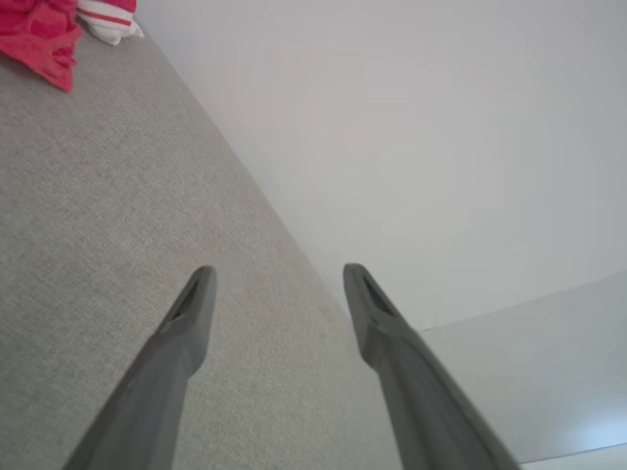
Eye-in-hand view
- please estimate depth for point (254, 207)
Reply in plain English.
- The range from the camera to point (254, 207) is 368mm.
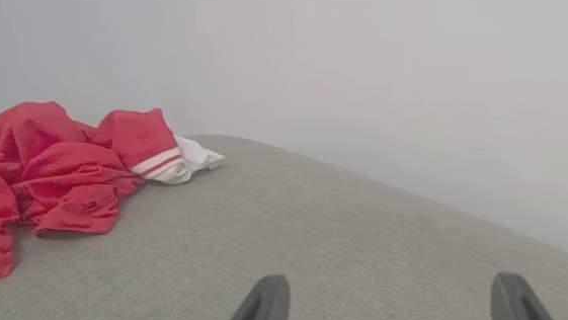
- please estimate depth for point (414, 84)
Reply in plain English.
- The range from the camera to point (414, 84) is 605mm.
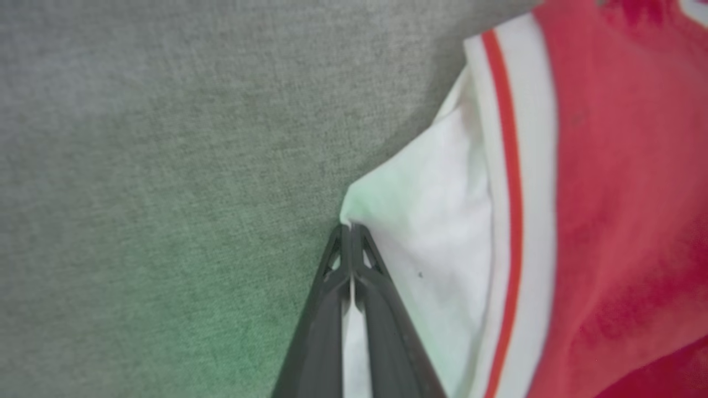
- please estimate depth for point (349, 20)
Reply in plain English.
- The range from the camera to point (349, 20) is 87mm.
